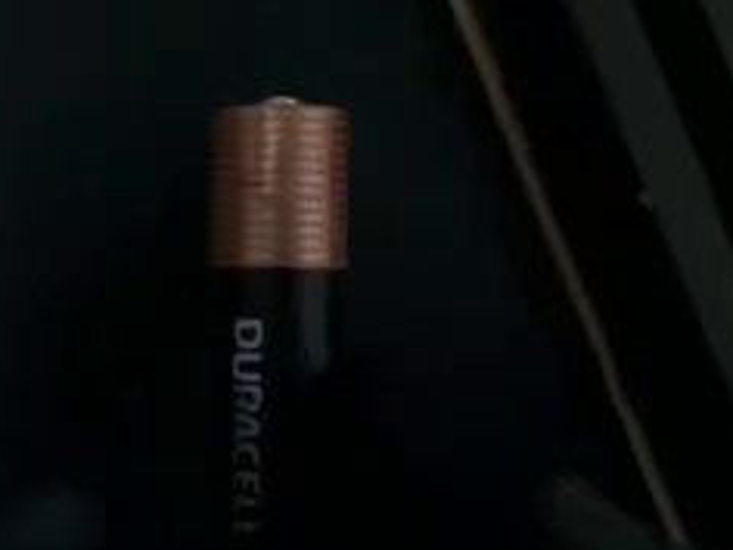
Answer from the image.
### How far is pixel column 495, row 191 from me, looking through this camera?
10.5 cm.

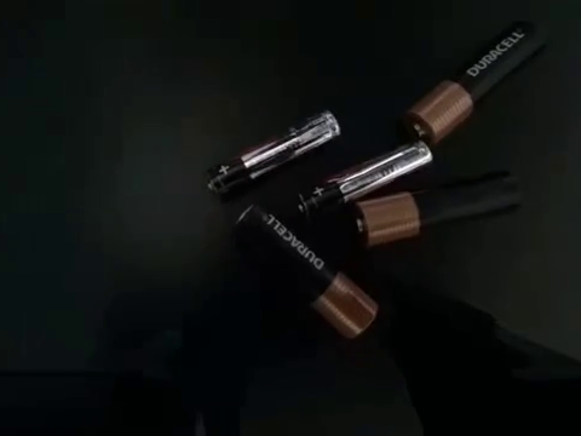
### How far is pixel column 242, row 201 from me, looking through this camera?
12.8 cm.

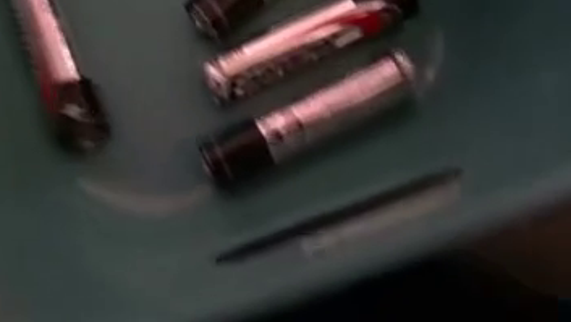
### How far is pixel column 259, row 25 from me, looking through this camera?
10.1 cm.

